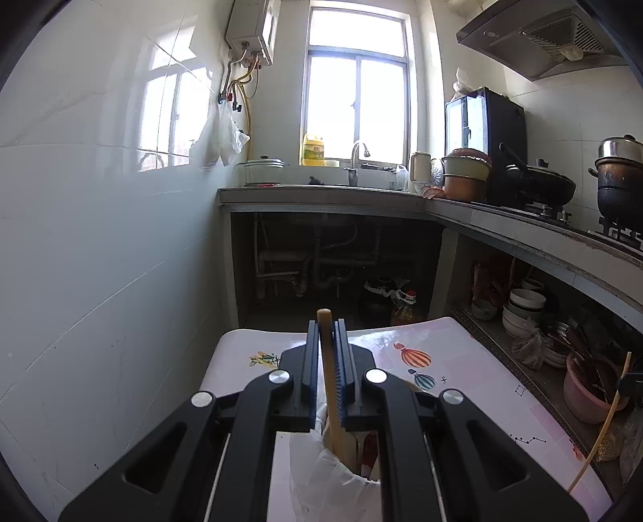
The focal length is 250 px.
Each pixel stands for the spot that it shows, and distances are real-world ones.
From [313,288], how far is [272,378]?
4.972 feet

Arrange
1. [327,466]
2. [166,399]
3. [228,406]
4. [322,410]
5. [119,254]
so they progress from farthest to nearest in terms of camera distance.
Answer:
1. [166,399]
2. [119,254]
3. [322,410]
4. [327,466]
5. [228,406]

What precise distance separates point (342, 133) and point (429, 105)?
0.669 m

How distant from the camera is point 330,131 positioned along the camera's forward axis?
4.988 feet

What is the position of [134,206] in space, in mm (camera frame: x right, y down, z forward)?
(-427, -145, 432)

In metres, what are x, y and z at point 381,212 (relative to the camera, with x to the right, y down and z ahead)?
(0.263, -0.260, 1.061)

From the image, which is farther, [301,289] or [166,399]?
[301,289]

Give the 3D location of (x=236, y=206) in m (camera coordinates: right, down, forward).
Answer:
(-0.378, -0.282, 1.020)

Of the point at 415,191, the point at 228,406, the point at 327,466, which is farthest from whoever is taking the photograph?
the point at 415,191

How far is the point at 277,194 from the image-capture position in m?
1.008

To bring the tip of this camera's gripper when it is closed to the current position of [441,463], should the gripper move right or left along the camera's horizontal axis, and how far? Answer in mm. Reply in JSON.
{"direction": "right", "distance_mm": 36}

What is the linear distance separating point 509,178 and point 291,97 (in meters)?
1.360

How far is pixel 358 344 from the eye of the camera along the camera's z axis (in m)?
0.506

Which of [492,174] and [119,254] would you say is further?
[492,174]

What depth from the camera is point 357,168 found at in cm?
148.6

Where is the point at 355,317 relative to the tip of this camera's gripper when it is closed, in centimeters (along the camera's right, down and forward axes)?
(20.3, 24.4, 133.0)

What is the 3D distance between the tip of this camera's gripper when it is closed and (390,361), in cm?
37.2

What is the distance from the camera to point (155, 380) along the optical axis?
19.43 inches

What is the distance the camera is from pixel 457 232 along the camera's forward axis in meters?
0.878

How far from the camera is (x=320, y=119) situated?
1487 mm

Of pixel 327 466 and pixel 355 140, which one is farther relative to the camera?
pixel 355 140

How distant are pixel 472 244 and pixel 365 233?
62.3 centimetres

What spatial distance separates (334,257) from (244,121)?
38.38 inches

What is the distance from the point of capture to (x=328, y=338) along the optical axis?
119 millimetres

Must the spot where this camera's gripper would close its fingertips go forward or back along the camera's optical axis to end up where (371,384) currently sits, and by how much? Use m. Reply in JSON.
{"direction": "back", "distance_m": 0.057}

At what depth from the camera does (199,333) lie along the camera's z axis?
823 millimetres

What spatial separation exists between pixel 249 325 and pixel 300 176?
0.964 metres
